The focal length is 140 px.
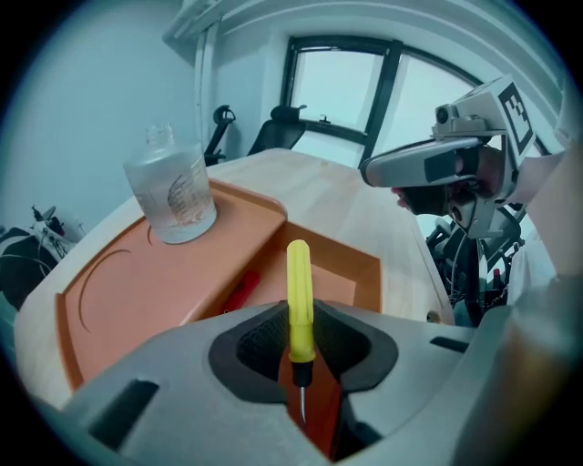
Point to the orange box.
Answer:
(119,292)

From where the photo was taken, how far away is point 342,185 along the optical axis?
435 millimetres

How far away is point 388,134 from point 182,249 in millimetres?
1397

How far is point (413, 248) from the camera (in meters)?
0.26

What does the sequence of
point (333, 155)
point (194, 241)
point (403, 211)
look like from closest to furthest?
point (194, 241) < point (403, 211) < point (333, 155)

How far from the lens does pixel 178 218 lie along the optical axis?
0.09m

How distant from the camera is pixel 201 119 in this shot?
1.02 meters

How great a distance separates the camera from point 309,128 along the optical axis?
1117 millimetres

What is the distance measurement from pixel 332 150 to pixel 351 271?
1.30m

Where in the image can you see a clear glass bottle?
(173, 197)

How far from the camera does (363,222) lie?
291 millimetres

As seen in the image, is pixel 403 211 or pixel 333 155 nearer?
pixel 403 211

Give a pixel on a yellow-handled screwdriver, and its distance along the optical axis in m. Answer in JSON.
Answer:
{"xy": [300, 299], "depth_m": 0.098}

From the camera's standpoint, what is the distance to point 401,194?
0.13 metres

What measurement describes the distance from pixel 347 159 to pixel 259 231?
130.2 cm

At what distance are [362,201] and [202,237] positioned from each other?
15.34 inches

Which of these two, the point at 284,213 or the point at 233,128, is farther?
the point at 233,128

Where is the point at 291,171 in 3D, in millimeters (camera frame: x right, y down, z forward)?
(-11, -217, 458)

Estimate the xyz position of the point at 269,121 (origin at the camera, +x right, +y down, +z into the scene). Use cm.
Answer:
(-21.7, -94.2, 96.1)

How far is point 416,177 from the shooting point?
0.08m
